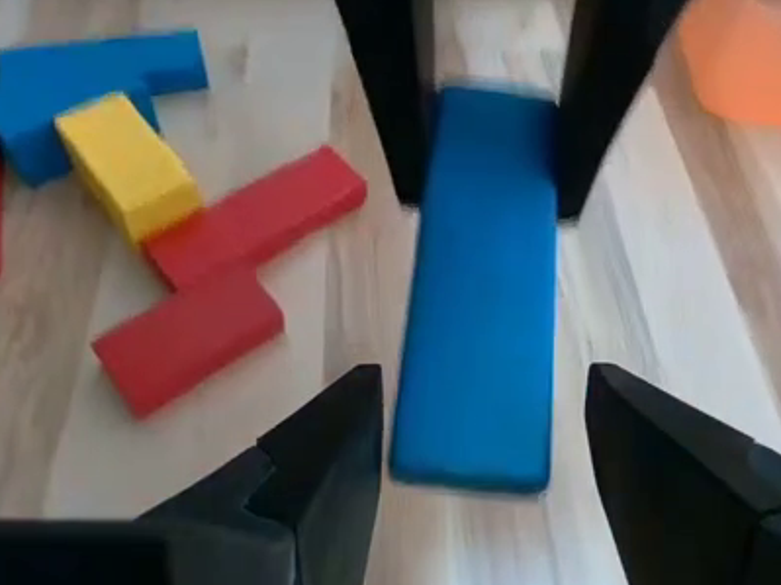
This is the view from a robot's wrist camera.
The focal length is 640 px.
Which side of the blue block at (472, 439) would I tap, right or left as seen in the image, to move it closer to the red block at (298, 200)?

right

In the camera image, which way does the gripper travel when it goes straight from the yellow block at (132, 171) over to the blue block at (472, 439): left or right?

right

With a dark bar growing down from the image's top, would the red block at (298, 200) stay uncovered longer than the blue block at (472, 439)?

no

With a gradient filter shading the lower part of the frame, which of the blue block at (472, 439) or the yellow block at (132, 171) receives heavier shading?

the blue block

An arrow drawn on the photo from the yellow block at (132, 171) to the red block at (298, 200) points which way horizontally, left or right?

right

